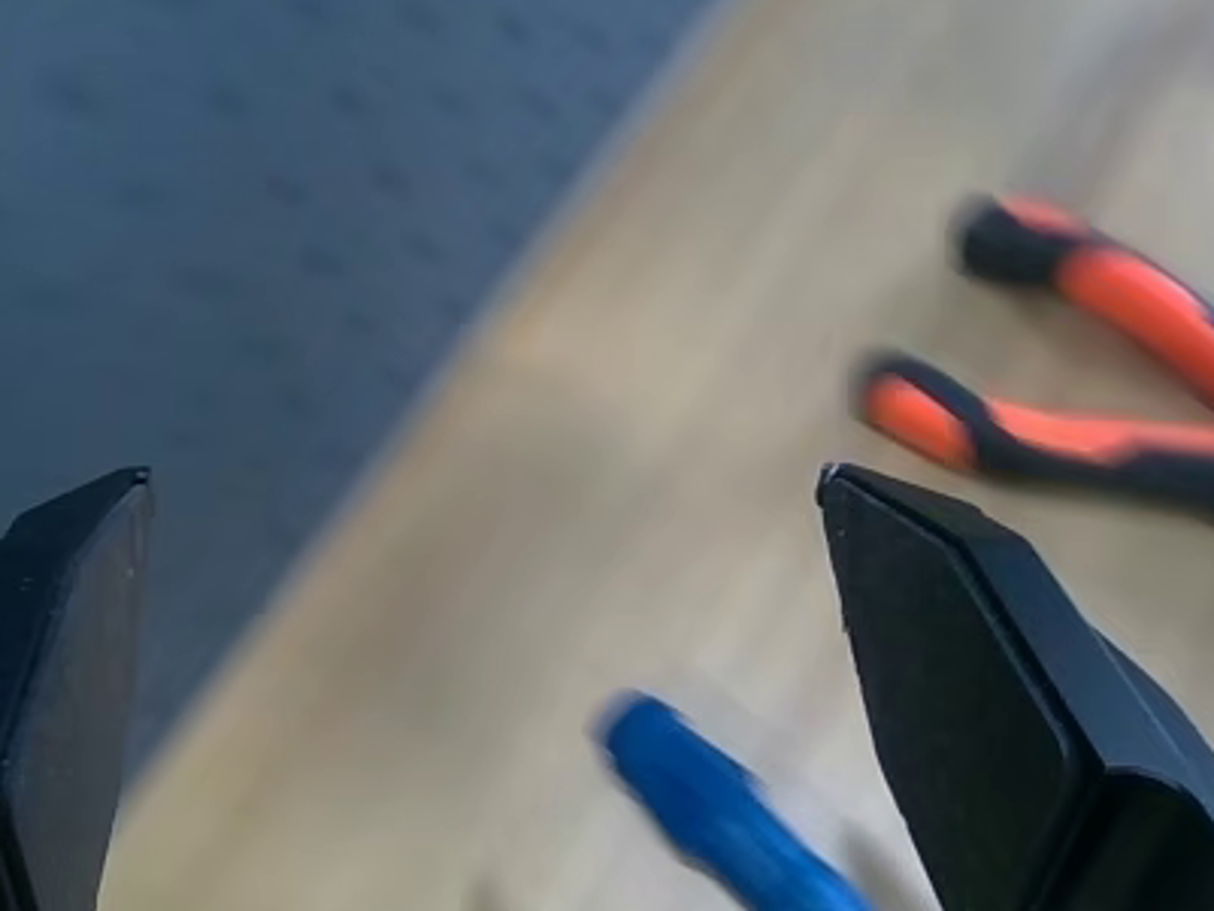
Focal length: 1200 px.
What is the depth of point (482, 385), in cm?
30.6
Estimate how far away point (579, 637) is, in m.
0.273
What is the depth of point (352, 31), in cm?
22.5
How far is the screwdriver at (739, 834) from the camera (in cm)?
24.3
